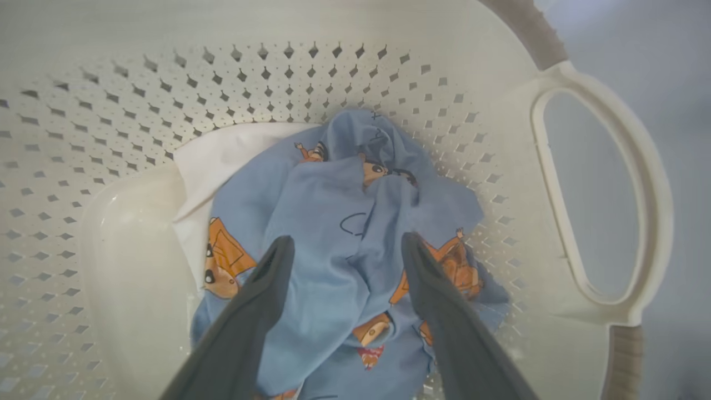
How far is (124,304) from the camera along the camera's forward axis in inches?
6.99

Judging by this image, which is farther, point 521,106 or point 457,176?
point 457,176

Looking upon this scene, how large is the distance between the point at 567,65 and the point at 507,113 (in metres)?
0.028

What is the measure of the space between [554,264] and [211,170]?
0.652 ft

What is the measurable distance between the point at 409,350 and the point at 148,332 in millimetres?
168

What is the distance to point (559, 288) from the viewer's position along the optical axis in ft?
0.413

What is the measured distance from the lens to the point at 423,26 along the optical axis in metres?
0.113

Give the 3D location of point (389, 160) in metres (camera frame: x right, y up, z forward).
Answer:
(0.022, 0.021, 0.168)

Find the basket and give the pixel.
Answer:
[167,100]

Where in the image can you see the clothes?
[333,223]

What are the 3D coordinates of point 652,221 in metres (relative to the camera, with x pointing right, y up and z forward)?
(0.107, -0.009, 0.093)

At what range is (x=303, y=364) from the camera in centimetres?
12.8

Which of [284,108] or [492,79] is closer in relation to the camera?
[492,79]

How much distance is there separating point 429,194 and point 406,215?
0.022m

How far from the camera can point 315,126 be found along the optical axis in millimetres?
180

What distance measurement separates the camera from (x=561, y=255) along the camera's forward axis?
0.123 m

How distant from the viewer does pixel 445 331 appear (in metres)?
0.068

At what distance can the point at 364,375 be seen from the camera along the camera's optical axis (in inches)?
5.79
